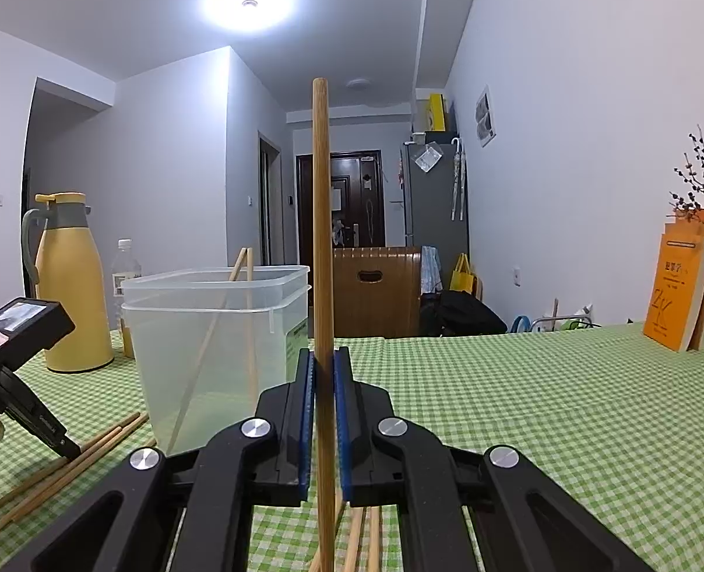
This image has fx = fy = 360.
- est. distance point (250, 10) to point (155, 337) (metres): 2.8
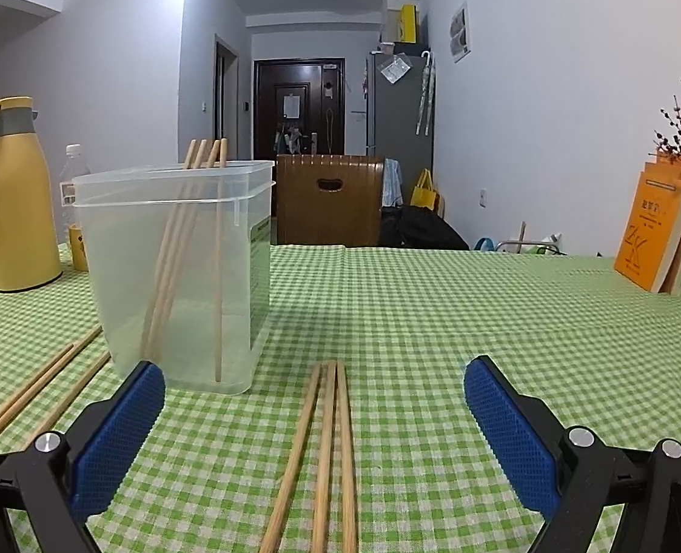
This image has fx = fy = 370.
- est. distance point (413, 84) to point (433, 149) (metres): 0.6
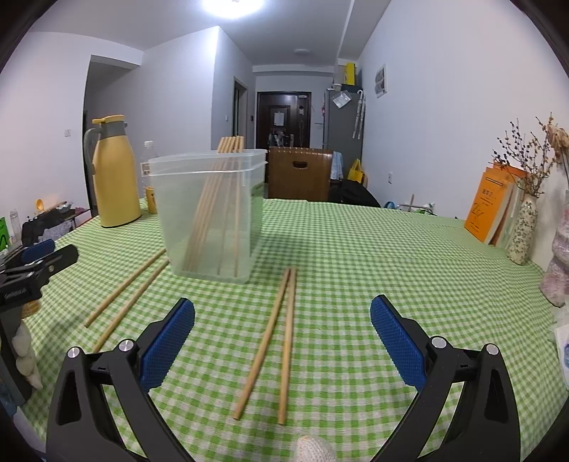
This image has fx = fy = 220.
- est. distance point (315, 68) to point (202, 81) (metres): 2.5
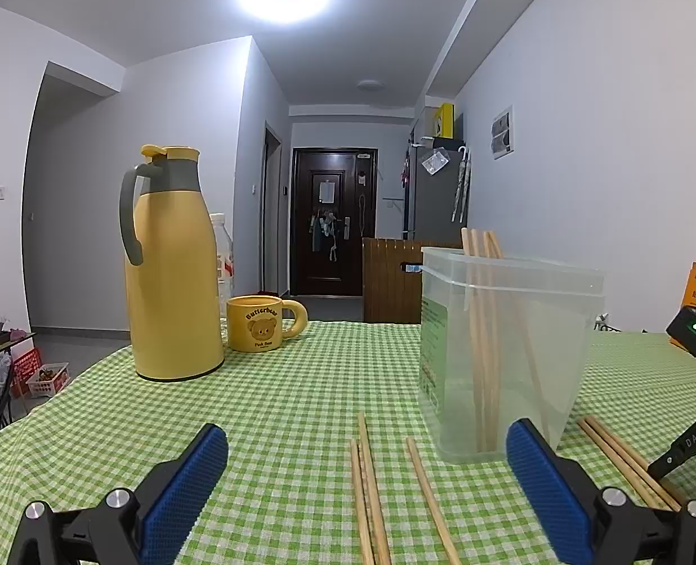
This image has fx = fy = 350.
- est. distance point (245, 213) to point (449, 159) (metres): 1.9
